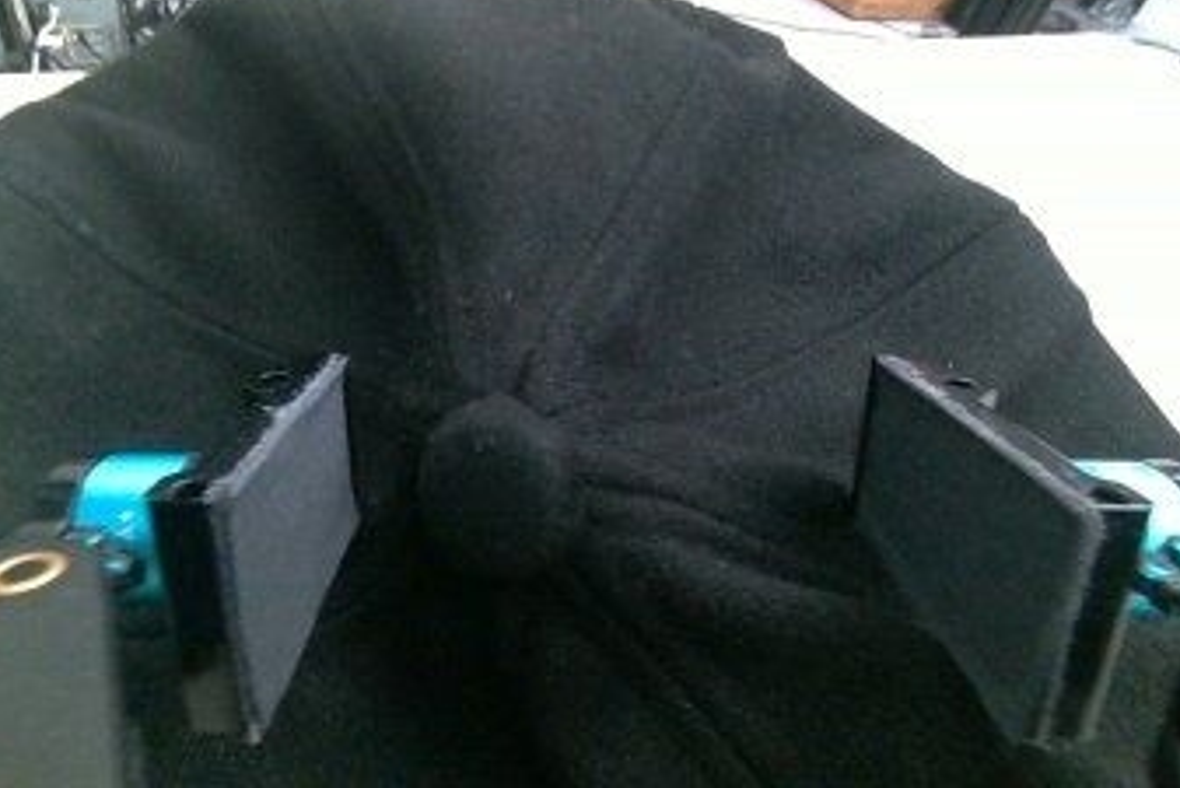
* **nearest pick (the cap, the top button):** The top button.
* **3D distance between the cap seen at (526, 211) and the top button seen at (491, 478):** 0.04 m.
